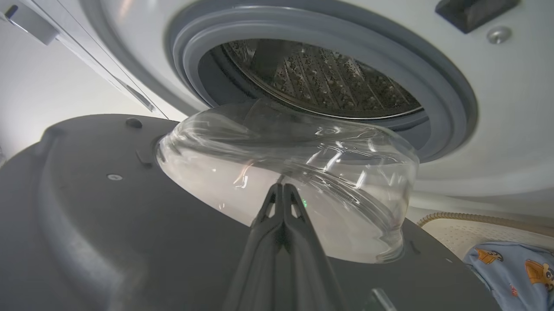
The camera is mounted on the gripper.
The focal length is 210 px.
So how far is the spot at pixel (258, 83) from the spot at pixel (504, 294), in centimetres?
About 52.4cm.
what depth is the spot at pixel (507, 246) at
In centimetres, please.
About 34.9cm.
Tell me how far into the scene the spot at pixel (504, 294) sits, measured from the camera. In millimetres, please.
About 306mm.
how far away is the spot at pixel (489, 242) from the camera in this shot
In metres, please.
About 0.380m.
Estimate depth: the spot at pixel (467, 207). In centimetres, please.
About 32.8cm.
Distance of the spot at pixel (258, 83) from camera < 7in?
No.
